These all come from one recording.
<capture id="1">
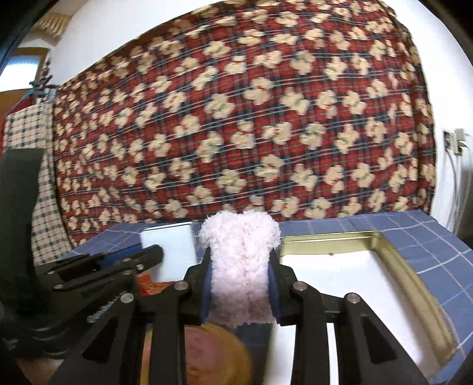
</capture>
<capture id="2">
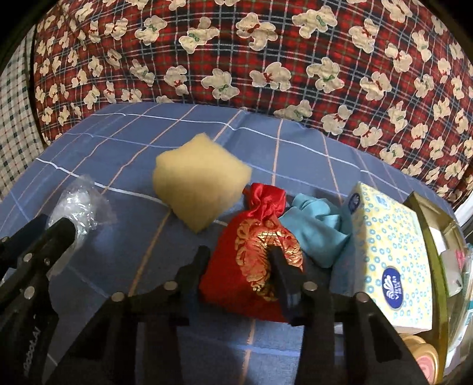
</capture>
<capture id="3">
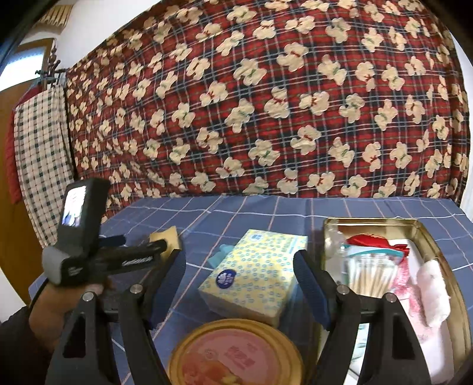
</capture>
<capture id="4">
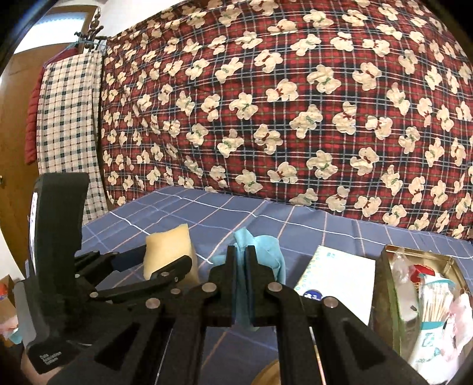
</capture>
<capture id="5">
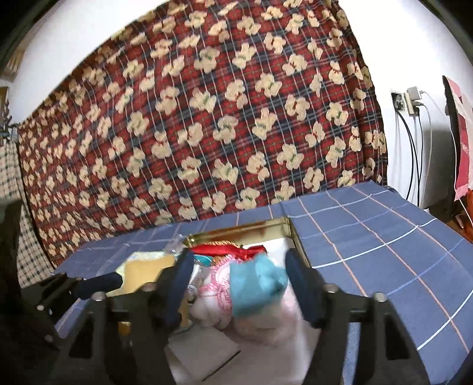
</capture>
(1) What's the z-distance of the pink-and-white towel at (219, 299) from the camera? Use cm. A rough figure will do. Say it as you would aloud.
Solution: Sixteen centimetres.
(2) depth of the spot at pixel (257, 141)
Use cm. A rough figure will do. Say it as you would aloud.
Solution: Forty-seven centimetres.
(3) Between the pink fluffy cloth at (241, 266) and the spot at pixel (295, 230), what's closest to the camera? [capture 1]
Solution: The pink fluffy cloth at (241, 266).
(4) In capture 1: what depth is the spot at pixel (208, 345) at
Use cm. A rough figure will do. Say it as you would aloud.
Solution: Twelve centimetres.
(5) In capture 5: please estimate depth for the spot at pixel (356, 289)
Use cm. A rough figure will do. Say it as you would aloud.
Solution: Eighteen centimetres.
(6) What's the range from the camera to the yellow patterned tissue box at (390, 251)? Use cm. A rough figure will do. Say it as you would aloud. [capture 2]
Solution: Nine centimetres.
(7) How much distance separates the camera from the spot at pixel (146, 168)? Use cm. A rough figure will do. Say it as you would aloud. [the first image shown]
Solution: Fifty-one centimetres.
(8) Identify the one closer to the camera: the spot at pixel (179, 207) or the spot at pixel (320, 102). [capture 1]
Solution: The spot at pixel (320, 102).
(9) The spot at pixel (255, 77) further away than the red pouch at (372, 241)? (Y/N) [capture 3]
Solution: Y.
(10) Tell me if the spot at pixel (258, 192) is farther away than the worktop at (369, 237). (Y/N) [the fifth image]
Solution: Y.
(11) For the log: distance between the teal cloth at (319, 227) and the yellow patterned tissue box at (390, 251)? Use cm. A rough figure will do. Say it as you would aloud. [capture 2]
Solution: Six centimetres.
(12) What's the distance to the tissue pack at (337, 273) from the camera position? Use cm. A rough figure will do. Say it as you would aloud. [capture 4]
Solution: Eighteen centimetres.
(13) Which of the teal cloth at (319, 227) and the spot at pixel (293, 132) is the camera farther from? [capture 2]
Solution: The spot at pixel (293, 132).
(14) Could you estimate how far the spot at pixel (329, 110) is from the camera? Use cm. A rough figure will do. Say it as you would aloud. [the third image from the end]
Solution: Thirty-four centimetres.
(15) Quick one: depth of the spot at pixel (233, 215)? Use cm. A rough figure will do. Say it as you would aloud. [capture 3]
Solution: Forty-three centimetres.
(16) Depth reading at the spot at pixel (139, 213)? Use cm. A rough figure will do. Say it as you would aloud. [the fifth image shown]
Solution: Fifty-three centimetres.
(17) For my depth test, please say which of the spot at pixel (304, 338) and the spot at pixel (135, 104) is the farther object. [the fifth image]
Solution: The spot at pixel (135, 104).
